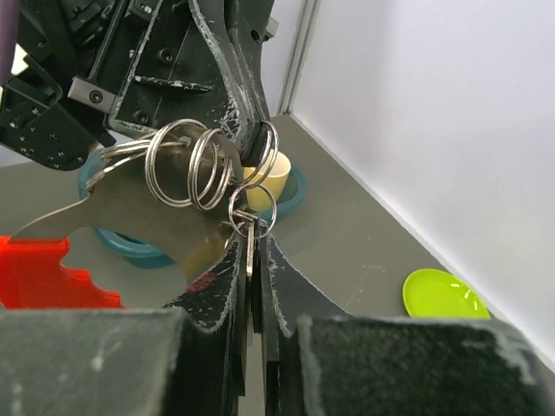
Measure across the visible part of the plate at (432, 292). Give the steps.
Physical size ~ 13.1 cm
Opposite edges: (402, 292), (475, 294)
Size in pixels = sqrt((475 - 402)**2 + (294 - 292)**2) = 73 px
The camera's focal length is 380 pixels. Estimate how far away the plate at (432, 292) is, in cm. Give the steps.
Depth = focal length * physical size / size in pixels = 380 * 13.1 / 73 = 68.2 cm
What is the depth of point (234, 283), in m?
0.10
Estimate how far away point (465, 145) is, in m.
0.67
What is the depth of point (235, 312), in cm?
7.7
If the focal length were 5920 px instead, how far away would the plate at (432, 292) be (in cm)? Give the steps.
Depth = focal length * physical size / size in pixels = 5920 * 13.1 / 73 = 1062.4 cm
